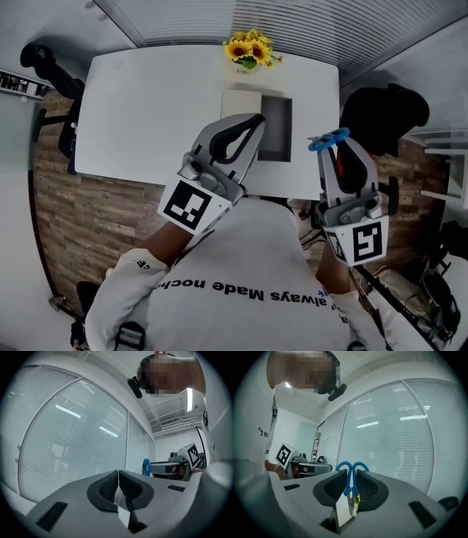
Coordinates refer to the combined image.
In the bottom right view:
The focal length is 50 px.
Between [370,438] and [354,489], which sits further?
[370,438]

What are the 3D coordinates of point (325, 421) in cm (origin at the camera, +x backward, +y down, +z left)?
(-160.0, -72.0, 83.0)

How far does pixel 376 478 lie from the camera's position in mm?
66

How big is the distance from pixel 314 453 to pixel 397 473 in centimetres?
261.2

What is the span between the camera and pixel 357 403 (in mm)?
805

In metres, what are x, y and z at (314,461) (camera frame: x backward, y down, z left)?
(-2.074, 0.743, 1.613)

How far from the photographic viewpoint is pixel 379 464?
438 mm

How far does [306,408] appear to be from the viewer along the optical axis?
1794 mm

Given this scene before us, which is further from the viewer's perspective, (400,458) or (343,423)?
(343,423)

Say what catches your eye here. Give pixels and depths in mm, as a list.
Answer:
- blue scissors (351, 469): 107 mm

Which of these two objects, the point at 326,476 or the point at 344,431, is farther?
the point at 344,431

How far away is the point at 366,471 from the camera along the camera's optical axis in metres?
0.090

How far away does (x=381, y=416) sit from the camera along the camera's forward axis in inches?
19.81

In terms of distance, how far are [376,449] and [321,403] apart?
280.2 centimetres

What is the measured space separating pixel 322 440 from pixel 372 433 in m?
1.282

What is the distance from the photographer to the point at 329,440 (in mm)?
1089

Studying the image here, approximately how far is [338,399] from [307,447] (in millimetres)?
2095

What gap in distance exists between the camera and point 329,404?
6.310 feet
